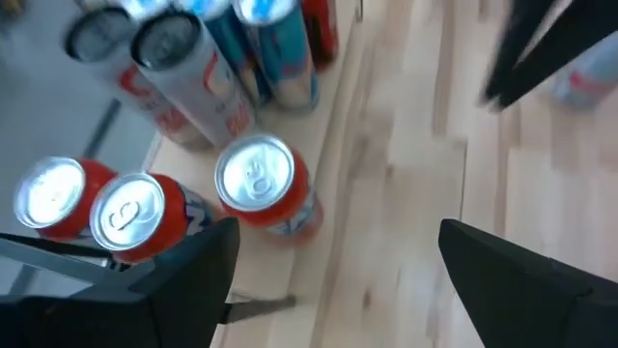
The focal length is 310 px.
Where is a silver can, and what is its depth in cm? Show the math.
Position in the image: (177, 54)
Edge pixels: (167, 96), (224, 59)
Size in the image = sqrt((224 - 167)**2 + (96 - 59)**2) = 68 px
Physical size ~ 5.1 cm
Depth = focal length * physical size / size in the image = 310 * 5.1 / 68 = 23.2 cm
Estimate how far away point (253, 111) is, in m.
0.31
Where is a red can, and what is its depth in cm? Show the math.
Position in the image: (59, 188)
Edge pixels: (45, 237), (74, 160)
Size in the image = sqrt((74 - 45)**2 + (237 - 160)**2) = 82 px
Physical size ~ 5.8 cm
Depth = focal length * physical size / size in the image = 310 * 5.8 / 82 = 21.9 cm
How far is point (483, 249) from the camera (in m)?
0.08
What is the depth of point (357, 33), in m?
0.44
